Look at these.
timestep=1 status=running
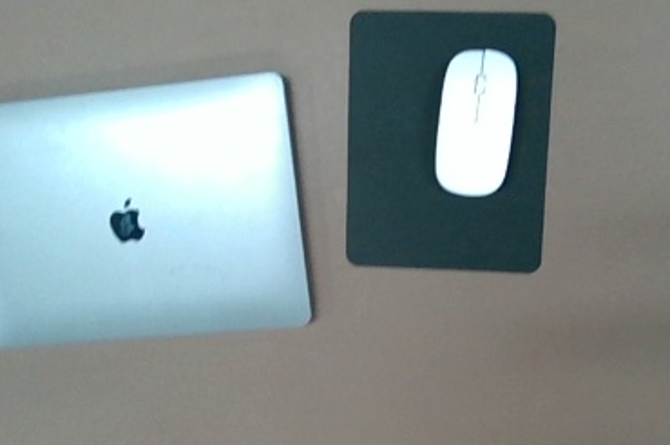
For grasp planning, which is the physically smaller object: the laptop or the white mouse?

the white mouse

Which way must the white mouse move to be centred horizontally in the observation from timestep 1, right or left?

left

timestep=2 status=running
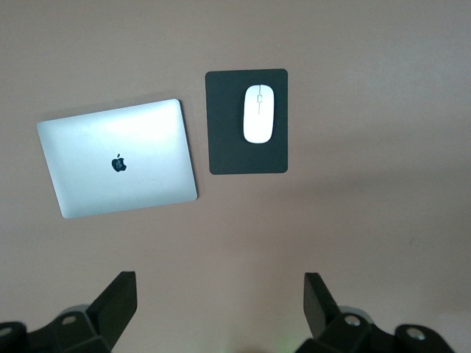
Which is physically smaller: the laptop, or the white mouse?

the white mouse

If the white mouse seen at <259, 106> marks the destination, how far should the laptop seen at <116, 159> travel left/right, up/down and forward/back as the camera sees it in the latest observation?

right: 29.6 centimeters; up: 10.2 centimeters; back: 3.9 centimeters

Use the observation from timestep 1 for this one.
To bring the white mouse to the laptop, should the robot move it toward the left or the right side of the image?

left

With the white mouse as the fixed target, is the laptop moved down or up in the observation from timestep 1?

up

